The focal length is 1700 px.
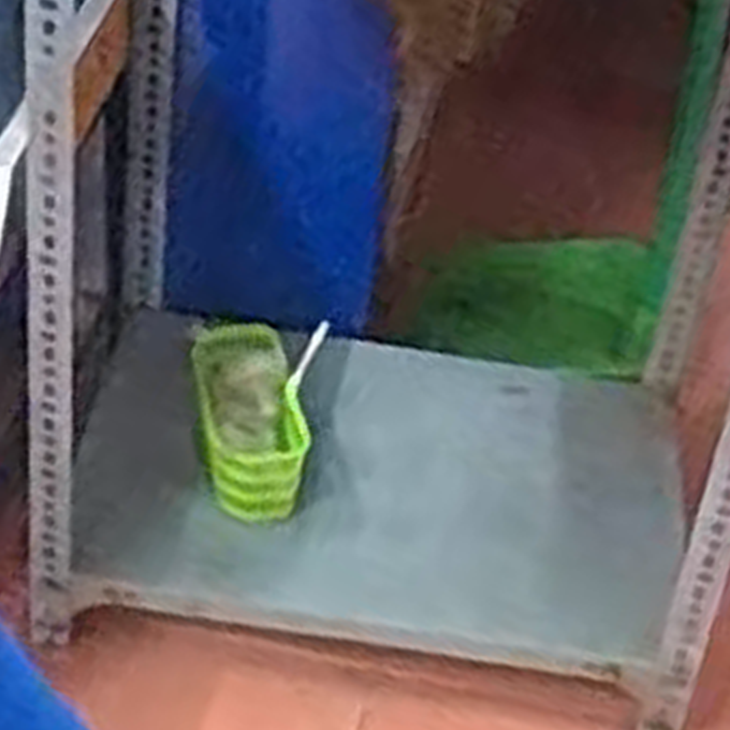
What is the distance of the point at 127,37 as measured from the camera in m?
1.623

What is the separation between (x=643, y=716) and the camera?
1.599m

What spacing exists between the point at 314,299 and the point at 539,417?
501 millimetres

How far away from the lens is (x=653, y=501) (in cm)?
177.6

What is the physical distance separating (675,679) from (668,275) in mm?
656

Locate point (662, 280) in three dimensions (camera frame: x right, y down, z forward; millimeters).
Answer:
(358, -104, 2080)

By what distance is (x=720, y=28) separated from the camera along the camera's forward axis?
1.867m

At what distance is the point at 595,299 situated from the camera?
6.981 feet

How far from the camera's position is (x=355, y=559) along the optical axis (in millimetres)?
1591

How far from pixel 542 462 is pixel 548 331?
42.6 centimetres

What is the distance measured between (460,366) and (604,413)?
158 mm

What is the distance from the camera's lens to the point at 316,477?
1661mm

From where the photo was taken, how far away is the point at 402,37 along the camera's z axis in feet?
5.645

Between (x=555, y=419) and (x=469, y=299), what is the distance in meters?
0.446

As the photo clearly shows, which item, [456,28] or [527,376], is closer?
[456,28]

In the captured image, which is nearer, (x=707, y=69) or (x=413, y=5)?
(x=413, y=5)

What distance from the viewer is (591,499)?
1774 mm

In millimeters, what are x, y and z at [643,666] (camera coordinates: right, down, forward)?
(240, 259, 1533)

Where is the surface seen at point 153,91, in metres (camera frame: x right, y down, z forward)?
(-0.213, -0.274, 1.690)

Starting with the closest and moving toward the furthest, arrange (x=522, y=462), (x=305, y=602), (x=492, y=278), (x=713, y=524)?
(x=713, y=524) → (x=305, y=602) → (x=522, y=462) → (x=492, y=278)

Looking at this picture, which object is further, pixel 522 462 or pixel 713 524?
pixel 522 462

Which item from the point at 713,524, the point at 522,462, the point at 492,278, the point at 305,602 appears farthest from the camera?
the point at 492,278

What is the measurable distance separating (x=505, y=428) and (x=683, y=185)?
16.71 inches
